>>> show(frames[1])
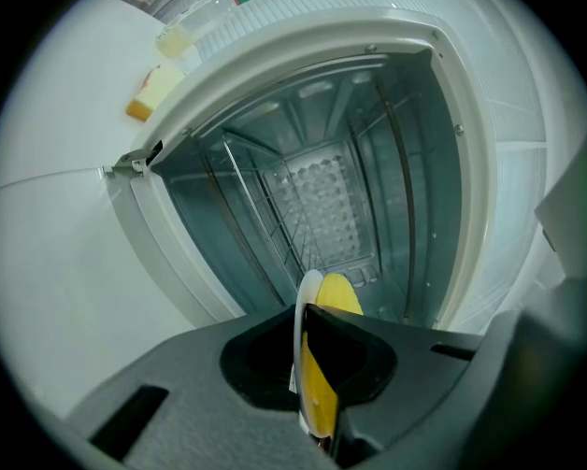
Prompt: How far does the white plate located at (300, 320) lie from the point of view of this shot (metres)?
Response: 0.094 metres

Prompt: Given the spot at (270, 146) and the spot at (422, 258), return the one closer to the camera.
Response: the spot at (422, 258)

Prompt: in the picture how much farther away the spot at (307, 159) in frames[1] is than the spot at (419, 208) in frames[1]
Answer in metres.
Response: 0.150 metres

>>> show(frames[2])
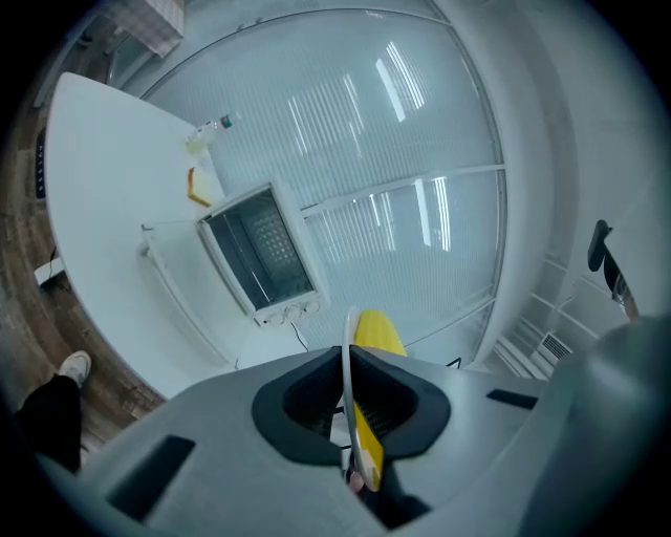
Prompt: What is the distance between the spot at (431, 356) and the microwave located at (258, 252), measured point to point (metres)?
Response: 1.559 metres

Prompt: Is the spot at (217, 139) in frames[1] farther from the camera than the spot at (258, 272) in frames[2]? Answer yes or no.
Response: no

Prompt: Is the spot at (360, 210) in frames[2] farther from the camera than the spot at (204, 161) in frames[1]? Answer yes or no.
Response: yes

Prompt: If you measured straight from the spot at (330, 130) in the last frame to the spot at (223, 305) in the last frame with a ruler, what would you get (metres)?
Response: 0.736 metres

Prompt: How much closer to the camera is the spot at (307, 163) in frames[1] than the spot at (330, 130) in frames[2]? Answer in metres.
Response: 0.258 metres

